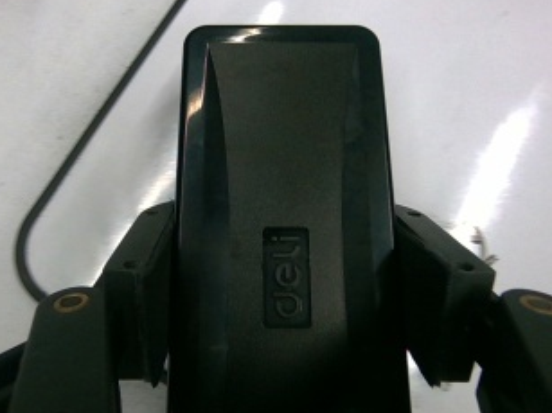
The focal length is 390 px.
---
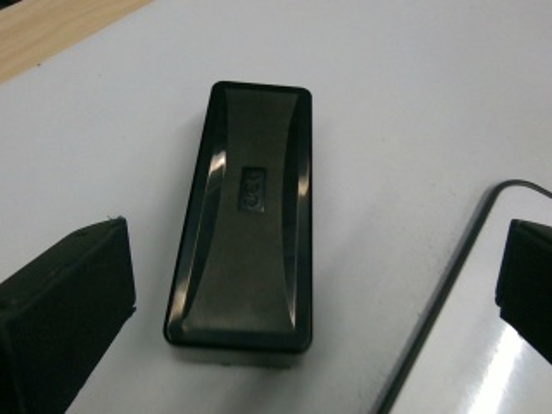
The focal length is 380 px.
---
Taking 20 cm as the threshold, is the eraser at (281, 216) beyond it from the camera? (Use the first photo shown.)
no
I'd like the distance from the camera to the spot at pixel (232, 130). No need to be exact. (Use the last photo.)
The distance from the camera to the spot at pixel (232, 130) is 17 cm.
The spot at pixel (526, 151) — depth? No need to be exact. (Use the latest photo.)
The spot at pixel (526, 151) lies at roughly 21 cm from the camera.
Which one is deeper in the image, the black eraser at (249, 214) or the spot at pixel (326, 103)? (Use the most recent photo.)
Between the spot at pixel (326, 103) and the black eraser at (249, 214), the one lying at greater depth is the spot at pixel (326, 103).
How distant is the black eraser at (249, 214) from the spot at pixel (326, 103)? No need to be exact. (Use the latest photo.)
The distance from the spot at pixel (326, 103) to the black eraser at (249, 214) is 11 cm.
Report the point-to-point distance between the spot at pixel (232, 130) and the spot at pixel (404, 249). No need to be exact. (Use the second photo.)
The real-world distance between the spot at pixel (232, 130) and the spot at pixel (404, 249) is approximately 10 cm.
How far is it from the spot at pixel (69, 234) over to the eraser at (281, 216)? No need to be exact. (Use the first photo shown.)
The eraser at (281, 216) lies at a distance from the spot at pixel (69, 234) of about 7 cm.
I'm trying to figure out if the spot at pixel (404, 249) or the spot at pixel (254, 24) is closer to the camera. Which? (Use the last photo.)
Looking at the spot at pixel (404, 249) and the spot at pixel (254, 24), the camera sits closer to the spot at pixel (404, 249).
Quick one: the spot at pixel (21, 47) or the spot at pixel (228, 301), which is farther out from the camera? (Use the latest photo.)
When the spot at pixel (228, 301) and the spot at pixel (21, 47) are compared by camera distance, the farther is the spot at pixel (21, 47).
